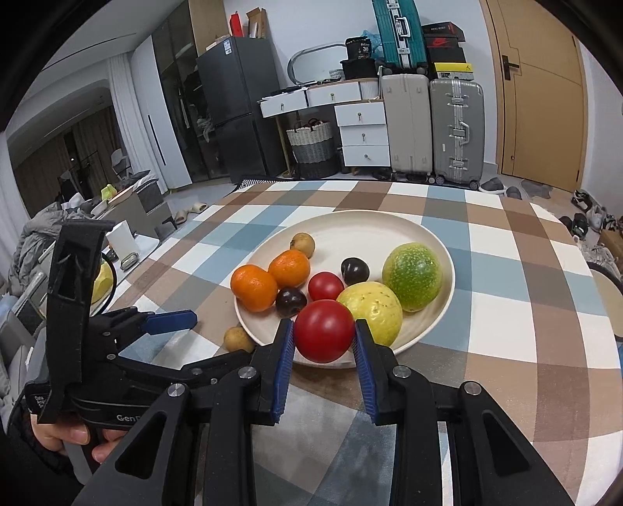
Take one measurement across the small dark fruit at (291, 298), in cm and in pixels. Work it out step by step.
Physical span: about 2.9 cm
Opposite edges: (278, 312), (300, 290)
Span in the image = sqrt((300 - 278)^2 + (312 - 290)^2) = 31 px
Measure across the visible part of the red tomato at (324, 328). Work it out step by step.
Physical span: about 3.4 cm
Opposite edges: (324, 299), (324, 362)
Span in the image = 362 - 299 = 63 px
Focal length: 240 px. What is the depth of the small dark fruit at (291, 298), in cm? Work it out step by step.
Depth = focal length * physical span / span in the image = 240 * 2.9 / 31 = 22.5 cm
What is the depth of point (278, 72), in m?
1.84
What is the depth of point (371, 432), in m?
0.13
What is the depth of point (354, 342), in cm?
12.2
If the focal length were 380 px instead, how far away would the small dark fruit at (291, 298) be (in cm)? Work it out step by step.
Depth = focal length * physical span / span in the image = 380 * 2.9 / 31 = 35.5 cm
